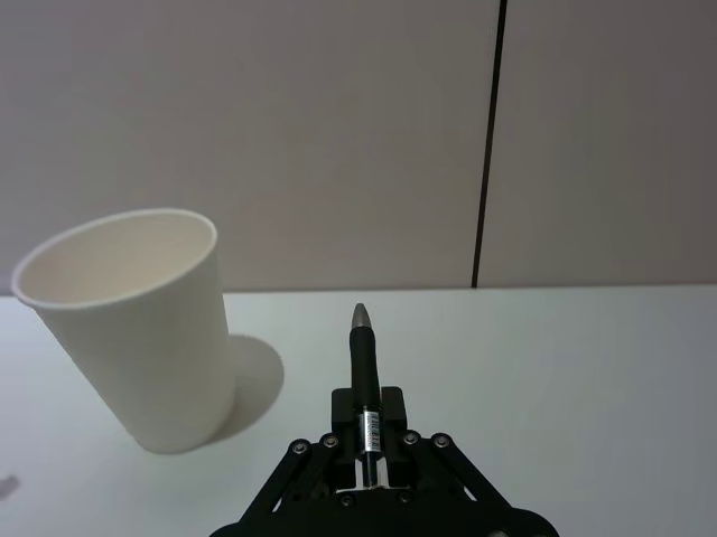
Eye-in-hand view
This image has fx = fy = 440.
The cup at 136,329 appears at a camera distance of 18.5cm.
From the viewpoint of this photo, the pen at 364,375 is 16.8cm away.
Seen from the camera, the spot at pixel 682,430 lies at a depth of 24.1cm.
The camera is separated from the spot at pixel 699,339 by 28.8cm.
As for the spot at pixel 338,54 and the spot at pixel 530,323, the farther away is the spot at pixel 530,323.
